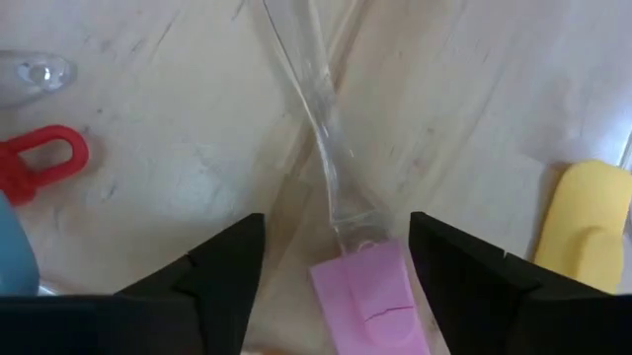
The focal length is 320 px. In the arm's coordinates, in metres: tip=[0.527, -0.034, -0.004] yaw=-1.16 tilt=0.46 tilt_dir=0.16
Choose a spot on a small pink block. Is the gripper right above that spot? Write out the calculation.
Small pink block: at (370, 297)
Where the gripper would land: (340, 230)
Gap right in the image ≈ 0.011 m
Gap up in the image ≈ -0.024 m
Image right, in the arm's axes = (cos(yaw), sin(yaw)) = (cos(-1.16), sin(-1.16)) = (0.399, -0.917)
Image up, in the arm's axes = (-sin(yaw), cos(yaw)) = (0.917, 0.399)
Move = gap right × image right + gap up × image up = 0.011 × (0.399, -0.917) + (-0.024) × (0.917, 0.399) = (-0.018, -0.020) m
Target = tip + move = (0.527, -0.034) + (-0.018, -0.020) = (0.509, -0.054) m
Length of the move = √((-0.018)² + (-0.020)²) = 0.027 m
Lined up (within 0.02 m)? 0.027 ≥ 0.02, so no
